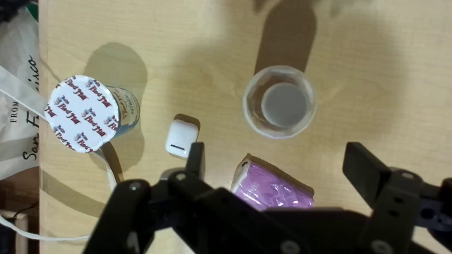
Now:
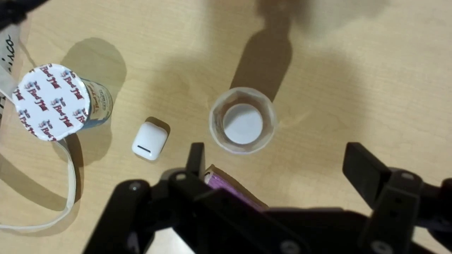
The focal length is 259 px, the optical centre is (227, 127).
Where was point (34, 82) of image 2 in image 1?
[62, 97]
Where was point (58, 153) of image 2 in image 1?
[97, 163]
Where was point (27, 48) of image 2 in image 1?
[49, 65]
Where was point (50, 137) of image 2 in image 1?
[87, 148]
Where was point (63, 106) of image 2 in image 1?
[94, 116]
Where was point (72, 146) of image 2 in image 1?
[109, 155]
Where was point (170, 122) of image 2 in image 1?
[199, 116]
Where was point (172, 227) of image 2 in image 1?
on the gripper
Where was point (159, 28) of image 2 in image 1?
[172, 20]
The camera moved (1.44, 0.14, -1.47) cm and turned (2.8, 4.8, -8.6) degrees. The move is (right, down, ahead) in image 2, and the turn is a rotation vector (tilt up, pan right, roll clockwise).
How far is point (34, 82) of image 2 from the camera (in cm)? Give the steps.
Match in image 1: (62, 97)
Lens distortion: small
Corrected for the turn = (62, 97) rotated by (-2.8, -4.8, 8.6) degrees = (37, 81)
Disparity in x = 37 − 34 = 3 px, too small to triangulate
Depth by eye ≈ 32.8 cm
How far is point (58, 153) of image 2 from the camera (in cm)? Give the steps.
Match in image 1: (97, 163)
Lens distortion: small
Corrected for the turn = (97, 163) rotated by (-2.8, -4.8, 8.6) degrees = (62, 155)
Disparity in x = 62 − 58 = 4 px, too small to triangulate
Depth by eye ≈ 42.2 cm
